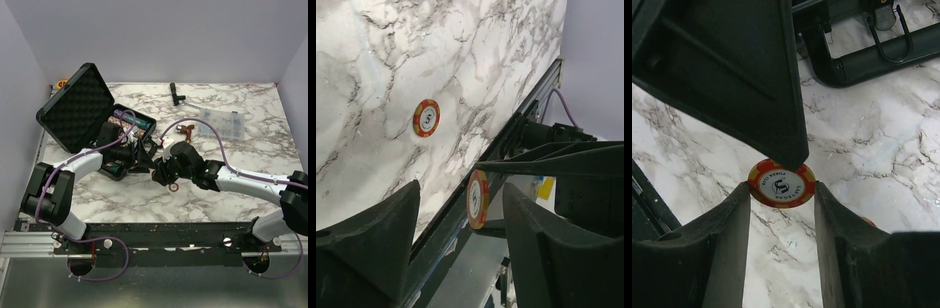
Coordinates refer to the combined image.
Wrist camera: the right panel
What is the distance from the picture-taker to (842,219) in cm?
8.8

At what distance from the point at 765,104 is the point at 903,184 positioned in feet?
0.55

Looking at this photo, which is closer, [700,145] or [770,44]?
[770,44]

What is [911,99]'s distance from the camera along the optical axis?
221 mm

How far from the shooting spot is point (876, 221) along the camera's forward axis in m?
0.23

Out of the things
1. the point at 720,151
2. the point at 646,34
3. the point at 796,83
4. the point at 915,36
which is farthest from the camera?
the point at 720,151

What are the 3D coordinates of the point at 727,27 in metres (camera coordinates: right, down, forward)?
(-0.021, -0.046, 0.091)

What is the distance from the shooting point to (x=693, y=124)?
28.3cm

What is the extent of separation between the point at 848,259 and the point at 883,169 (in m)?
0.19

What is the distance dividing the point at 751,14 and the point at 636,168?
0.28 metres

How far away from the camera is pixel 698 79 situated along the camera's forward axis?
0.10 m

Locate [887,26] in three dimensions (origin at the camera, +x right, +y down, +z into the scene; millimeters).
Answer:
(86, -108, 208)

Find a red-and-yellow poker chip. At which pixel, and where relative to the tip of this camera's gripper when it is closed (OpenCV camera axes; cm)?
(780, 184), offset (-0.2, -0.3, -0.7)

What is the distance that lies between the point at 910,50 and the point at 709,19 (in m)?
0.17

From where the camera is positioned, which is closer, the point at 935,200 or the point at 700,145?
the point at 935,200

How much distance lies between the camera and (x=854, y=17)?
9.29 inches

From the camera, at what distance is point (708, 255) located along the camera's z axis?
0.07 metres

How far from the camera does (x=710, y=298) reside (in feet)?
0.23
